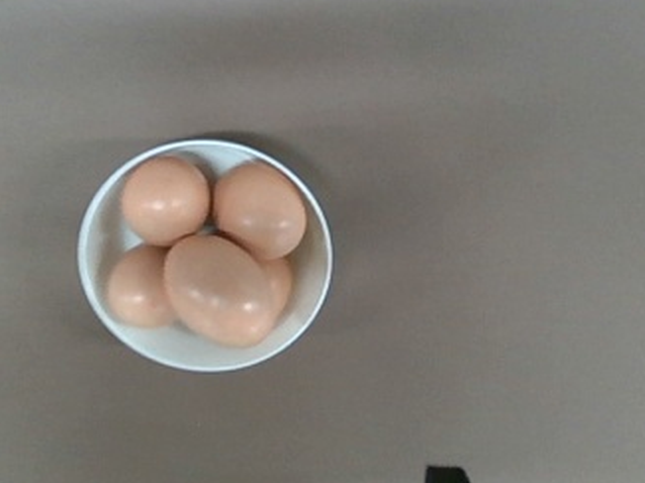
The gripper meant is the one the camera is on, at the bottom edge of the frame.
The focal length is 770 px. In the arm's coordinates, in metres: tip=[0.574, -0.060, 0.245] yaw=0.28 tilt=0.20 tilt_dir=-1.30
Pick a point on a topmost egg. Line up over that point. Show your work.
Topmost egg: at (258, 204)
Spot straight below the gripper: (228, 198)
Offset right in the picture ≈ 0.013 m
Offset up in the picture ≈ -0.003 m
Picture right, in the arm's axes = (cos(yaw), sin(yaw)) = (cos(0.28), sin(0.28)) = (0.961, 0.276)
Picture up, in the arm's axes = (-sin(yaw), cos(yaw)) = (-0.276, 0.961)
Move = offset right × picture right + offset up × picture up = 0.013 × (0.961, 0.276) + (-0.003) × (-0.276, 0.961) = (0.013, 0.001) m
Target = tip + move = (0.574, -0.060) + (0.013, 0.001) = (0.587, -0.059) m
Length of the move = √(0.013² + 0.001²) = 0.013 m
Lined up before moving (within 0.02 m)? 0.013 < 0.02, so yes
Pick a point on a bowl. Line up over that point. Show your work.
Bowl: at (175, 347)
Spot straight below the gripper: (228, 198)
Offset right in the picture ≈ -0.030 m
Offset up in the picture ≈ -0.083 m
Picture right, in the arm's axes = (cos(yaw), sin(yaw)) = (cos(0.28), sin(0.28)) = (0.961, 0.276)
Picture up, in the arm's axes = (-sin(yaw), cos(yaw)) = (-0.276, 0.961)
Move = offset right × picture right + offset up × picture up = -0.030 × (0.961, 0.276) + (-0.083) × (-0.276, 0.961) = (-0.006, -0.088) m
Target = tip + move = (0.574, -0.060) + (-0.006, -0.088) = (0.568, -0.148) m
Length of the move = √((-0.006)² + (-0.088)²) = 0.088 m
Lined up before moving (within 0.02 m)? 0.088 ≥ 0.02, so no
